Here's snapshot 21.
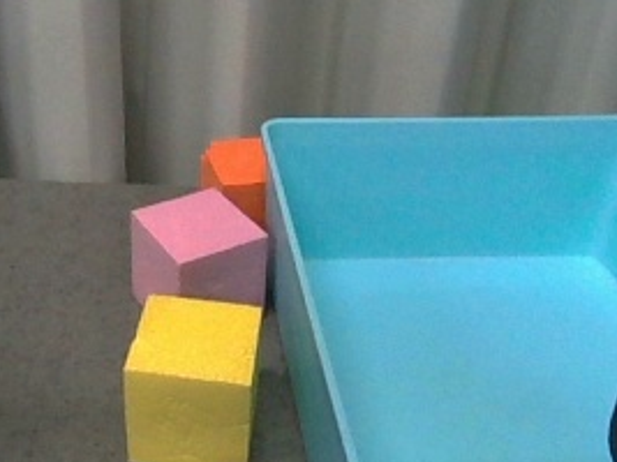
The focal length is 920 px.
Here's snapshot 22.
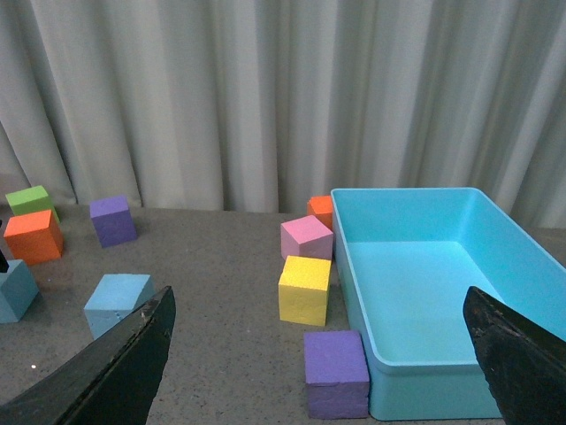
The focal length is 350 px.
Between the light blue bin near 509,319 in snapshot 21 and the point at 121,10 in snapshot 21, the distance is 33.7 centimeters.
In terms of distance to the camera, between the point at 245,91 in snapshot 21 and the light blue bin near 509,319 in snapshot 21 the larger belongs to the point at 245,91 in snapshot 21.
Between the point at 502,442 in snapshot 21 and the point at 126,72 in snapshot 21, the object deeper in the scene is the point at 126,72 in snapshot 21.
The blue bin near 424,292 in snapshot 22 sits 50.2 centimeters from the camera.
